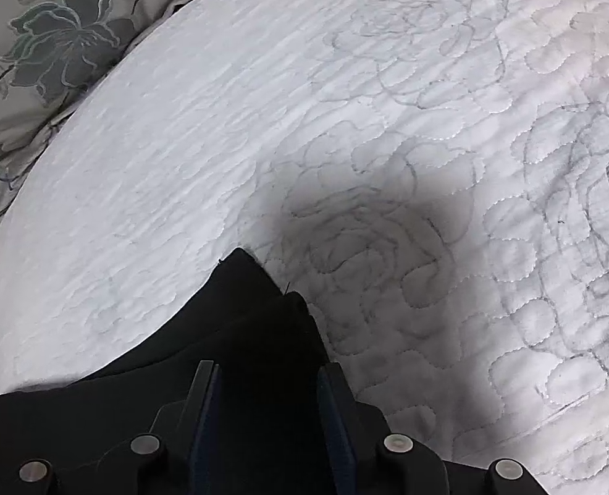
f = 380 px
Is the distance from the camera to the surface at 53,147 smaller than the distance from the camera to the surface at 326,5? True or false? False.
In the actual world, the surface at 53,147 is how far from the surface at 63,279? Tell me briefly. Measured in 3D, the distance from the surface at 53,147 to the surface at 63,279 is 231 millimeters.
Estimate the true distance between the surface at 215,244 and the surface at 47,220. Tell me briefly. From the surface at 215,244 to the surface at 47,220 it is 244 millimeters.
